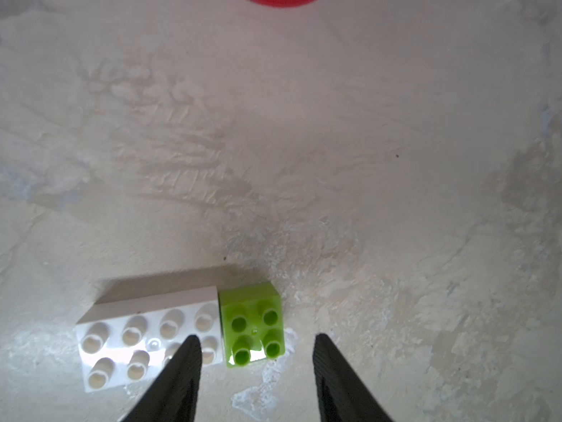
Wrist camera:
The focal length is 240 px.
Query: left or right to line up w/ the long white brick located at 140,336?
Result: Left.
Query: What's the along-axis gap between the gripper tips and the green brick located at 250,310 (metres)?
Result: 0.028 m.
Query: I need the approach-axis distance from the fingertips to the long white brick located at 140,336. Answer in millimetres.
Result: 14 mm.
